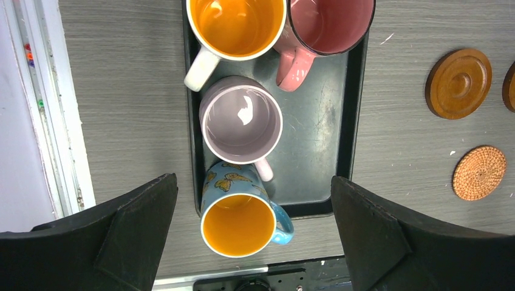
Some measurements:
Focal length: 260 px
the pink cup at pixel (328, 23) distance from lens: 33.0 cm
the tray at pixel (311, 156) along-axis distance ahead of gripper: 17.3 cm
hand lateral shift for the pink cup at pixel (328, 23): right: 9.2 cm
fingers to the blue cup at pixel (240, 214) forward along the tool axis: 7.9 cm
the tray at pixel (311, 156) left or right of hand: right
